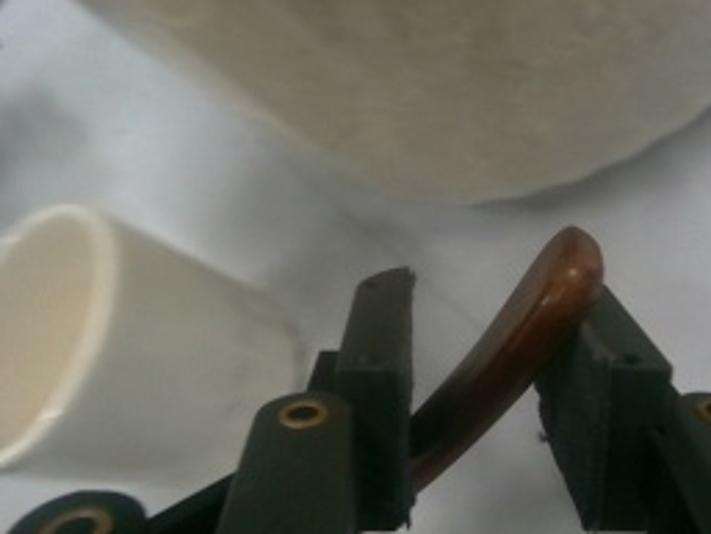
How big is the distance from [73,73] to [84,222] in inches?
9.72

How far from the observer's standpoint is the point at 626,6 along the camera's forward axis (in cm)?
8.8

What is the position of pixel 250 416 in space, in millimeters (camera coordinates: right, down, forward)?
(-27, 39, 159)

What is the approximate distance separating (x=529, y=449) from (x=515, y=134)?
0.234 feet

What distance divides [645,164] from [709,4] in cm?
5.3

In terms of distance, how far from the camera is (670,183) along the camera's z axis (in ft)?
0.45

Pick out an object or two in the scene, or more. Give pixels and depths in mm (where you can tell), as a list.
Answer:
- curved handle (529,319): 85 mm
- cup (73,338)

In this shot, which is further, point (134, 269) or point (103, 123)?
point (103, 123)

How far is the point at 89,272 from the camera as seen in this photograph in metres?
0.17

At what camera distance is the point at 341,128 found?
0.12 m

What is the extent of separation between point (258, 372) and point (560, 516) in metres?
0.08

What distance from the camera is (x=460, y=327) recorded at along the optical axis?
0.510ft

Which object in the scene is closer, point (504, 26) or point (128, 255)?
point (504, 26)

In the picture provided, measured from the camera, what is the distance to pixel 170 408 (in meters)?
0.14

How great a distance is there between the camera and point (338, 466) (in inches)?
2.52

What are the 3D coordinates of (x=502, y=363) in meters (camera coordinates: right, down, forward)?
(0.022, 0.014, 0.087)

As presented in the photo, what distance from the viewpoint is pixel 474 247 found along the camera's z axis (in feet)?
0.53

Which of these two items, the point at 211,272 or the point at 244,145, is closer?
the point at 211,272
